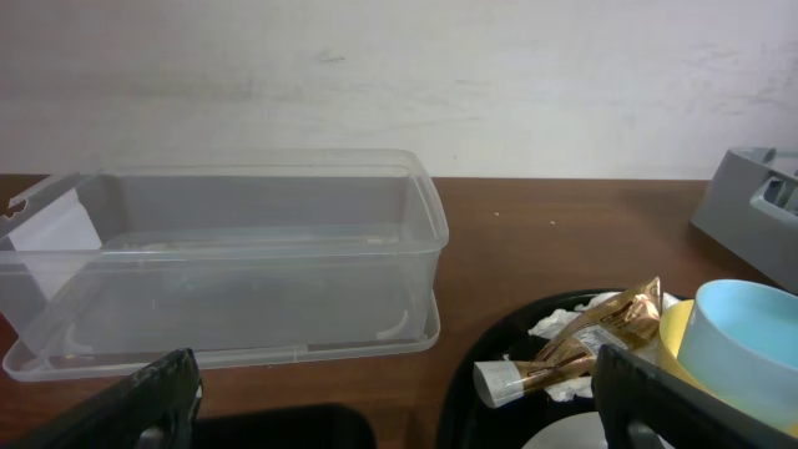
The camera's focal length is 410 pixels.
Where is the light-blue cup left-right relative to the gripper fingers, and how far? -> 7.4 inches to the right.
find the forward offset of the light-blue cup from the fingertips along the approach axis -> 3.8 inches.
